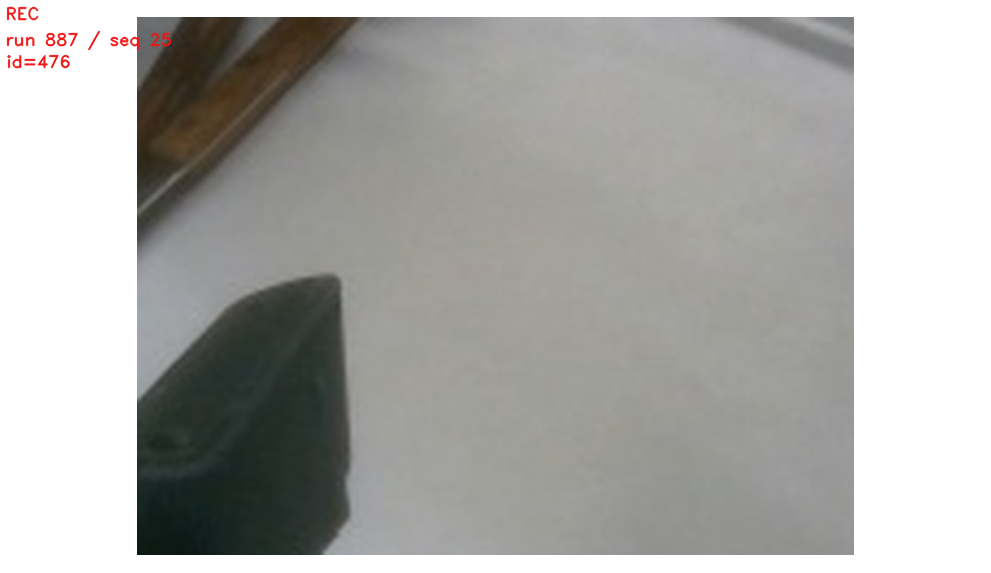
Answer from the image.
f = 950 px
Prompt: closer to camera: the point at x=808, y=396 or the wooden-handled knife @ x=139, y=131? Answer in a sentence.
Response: Between the wooden-handled knife @ x=139, y=131 and the point at x=808, y=396, the nearer to the camera turns out to be the point at x=808, y=396.

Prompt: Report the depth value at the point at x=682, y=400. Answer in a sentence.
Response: Looking through the camera, the point at x=682, y=400 is about 18.3 centimetres away.

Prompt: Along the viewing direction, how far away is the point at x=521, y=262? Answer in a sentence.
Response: Measured from the camera, the point at x=521, y=262 is 21.4 centimetres away.

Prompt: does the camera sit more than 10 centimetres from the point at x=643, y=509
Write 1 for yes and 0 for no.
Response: 1

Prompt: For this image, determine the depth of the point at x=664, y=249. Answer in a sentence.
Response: The camera sees the point at x=664, y=249 at a depth of 20.6 centimetres.

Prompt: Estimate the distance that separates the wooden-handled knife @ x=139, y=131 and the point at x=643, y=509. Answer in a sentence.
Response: From the wooden-handled knife @ x=139, y=131 to the point at x=643, y=509 it is 17.1 centimetres.

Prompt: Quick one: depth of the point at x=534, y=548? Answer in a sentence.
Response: The range from the camera to the point at x=534, y=548 is 17.3 centimetres.

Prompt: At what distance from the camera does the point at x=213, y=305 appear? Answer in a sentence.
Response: The camera sees the point at x=213, y=305 at a depth of 23.0 centimetres.

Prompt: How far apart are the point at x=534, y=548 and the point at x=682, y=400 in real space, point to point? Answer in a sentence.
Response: The distance separating the point at x=534, y=548 and the point at x=682, y=400 is roughly 4.0 centimetres.

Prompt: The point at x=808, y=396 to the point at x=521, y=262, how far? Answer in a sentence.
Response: In the real scene, the point at x=808, y=396 and the point at x=521, y=262 are separated by 7.0 centimetres, point to point.

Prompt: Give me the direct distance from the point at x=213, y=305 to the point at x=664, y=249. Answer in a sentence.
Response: The segment joining the point at x=213, y=305 and the point at x=664, y=249 has a length of 10.8 centimetres.

